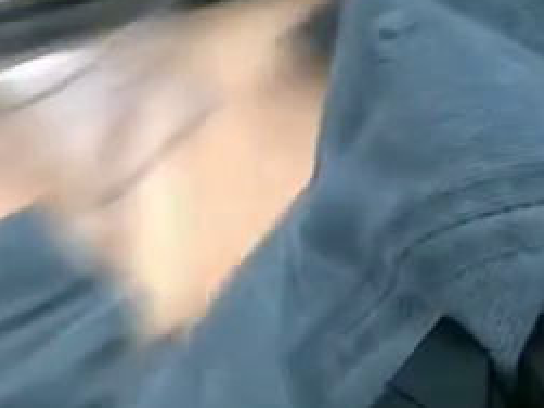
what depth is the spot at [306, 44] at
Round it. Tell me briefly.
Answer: Measured from the camera, the spot at [306, 44] is 63 cm away.
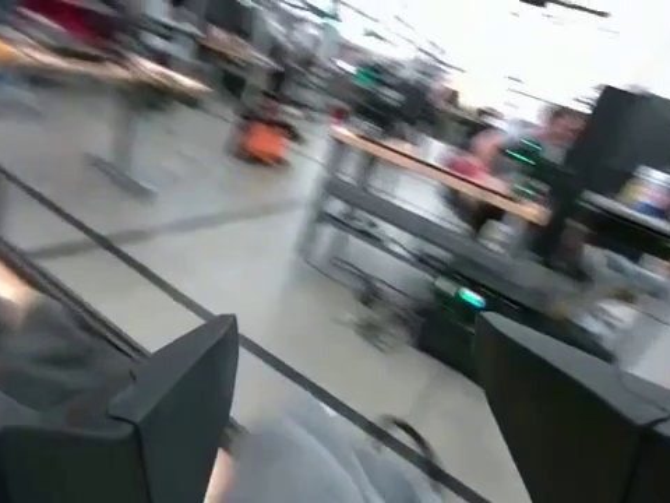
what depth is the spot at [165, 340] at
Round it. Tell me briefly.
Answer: Measured from the camera, the spot at [165, 340] is 198 cm away.
